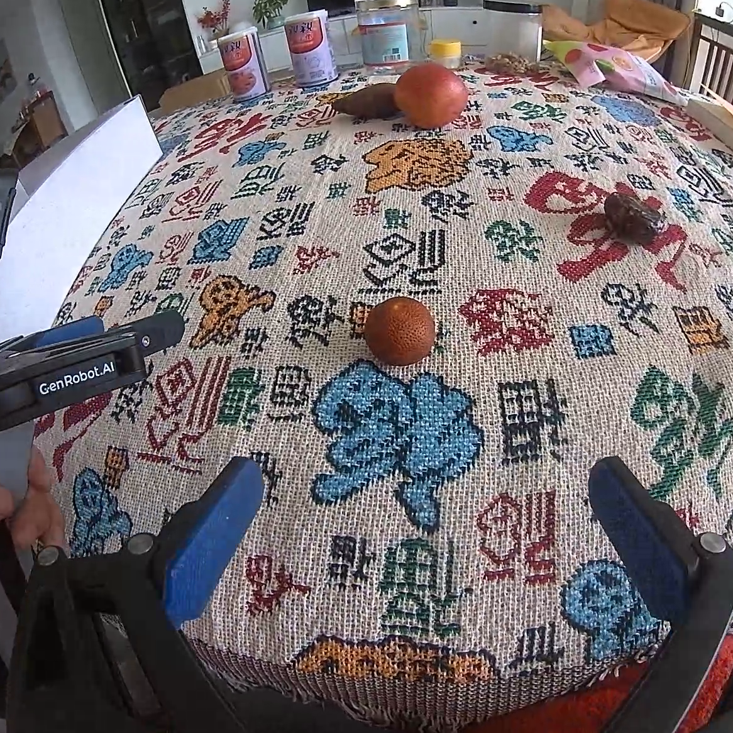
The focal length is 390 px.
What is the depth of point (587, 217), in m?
0.243
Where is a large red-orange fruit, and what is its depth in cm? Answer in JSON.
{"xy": [433, 95], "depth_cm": 29.0}
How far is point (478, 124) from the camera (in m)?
0.333
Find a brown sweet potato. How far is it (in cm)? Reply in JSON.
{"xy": [373, 101], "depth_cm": 33.6}
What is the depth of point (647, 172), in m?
0.276
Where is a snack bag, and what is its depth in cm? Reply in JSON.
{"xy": [593, 64], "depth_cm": 38.2}
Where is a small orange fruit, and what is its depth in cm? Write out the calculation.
Pixel: (398, 325)
Endpoints: (364, 331), (435, 331)
Apparent span = 435 - 364 = 71 px
True span ≈ 3.2 cm
Distance from the camera = focal length × true span / apparent span = 390 × 3.2 / 71 = 17.6 cm
